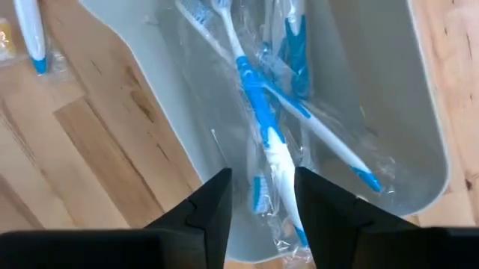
tip-to-toothbrush located at (24, 13) offset: 7.2 in left, 3.1 in up and 4.4 in forward
